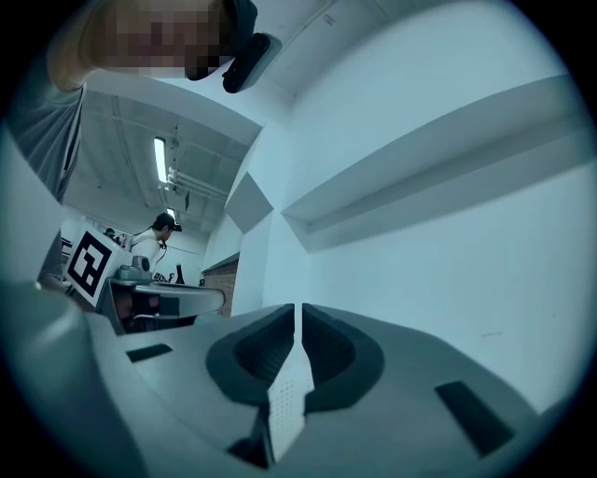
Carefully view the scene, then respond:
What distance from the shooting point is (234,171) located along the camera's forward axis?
7.707 feet

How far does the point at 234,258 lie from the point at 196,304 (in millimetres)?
1301

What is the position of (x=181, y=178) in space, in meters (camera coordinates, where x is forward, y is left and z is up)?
(2.152, 2.239, 1.137)

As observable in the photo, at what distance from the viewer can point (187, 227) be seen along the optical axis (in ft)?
15.043

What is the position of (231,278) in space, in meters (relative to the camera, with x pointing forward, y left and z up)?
(1.598, 0.802, -0.502)

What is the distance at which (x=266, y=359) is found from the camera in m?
0.067

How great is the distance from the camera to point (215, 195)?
8.299 feet

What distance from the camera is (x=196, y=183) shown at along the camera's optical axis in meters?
2.285

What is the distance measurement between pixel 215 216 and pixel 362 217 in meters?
4.268

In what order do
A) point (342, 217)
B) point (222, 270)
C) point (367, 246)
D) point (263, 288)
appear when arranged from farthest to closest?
point (222, 270) > point (342, 217) > point (263, 288) > point (367, 246)

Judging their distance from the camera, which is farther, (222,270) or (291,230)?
(222,270)

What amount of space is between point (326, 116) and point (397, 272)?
70.5 cm

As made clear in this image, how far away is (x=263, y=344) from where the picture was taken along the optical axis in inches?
2.58

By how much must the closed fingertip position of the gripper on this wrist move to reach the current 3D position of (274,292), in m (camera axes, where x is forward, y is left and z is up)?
(0.374, 0.074, -0.144)

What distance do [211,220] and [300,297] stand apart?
452.5 centimetres

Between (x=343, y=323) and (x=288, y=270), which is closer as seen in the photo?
(x=343, y=323)

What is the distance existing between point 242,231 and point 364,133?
77.3cm

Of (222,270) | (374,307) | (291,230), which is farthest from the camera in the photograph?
(222,270)

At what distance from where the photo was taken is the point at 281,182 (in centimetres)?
64.1

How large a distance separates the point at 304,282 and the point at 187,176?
2.978m

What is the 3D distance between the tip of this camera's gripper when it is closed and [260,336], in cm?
4.4

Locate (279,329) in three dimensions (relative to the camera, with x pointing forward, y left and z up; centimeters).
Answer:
(8.2, 1.2, -5.9)

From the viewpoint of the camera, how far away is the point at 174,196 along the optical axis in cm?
280.7

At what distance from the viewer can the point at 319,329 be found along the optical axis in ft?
0.263

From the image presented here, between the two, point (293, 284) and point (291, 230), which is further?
point (291, 230)

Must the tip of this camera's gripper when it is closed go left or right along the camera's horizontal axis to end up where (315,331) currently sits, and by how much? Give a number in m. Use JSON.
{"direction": "right", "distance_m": 0.019}

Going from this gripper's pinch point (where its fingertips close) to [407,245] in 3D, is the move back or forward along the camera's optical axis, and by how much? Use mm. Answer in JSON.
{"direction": "forward", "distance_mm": 212}
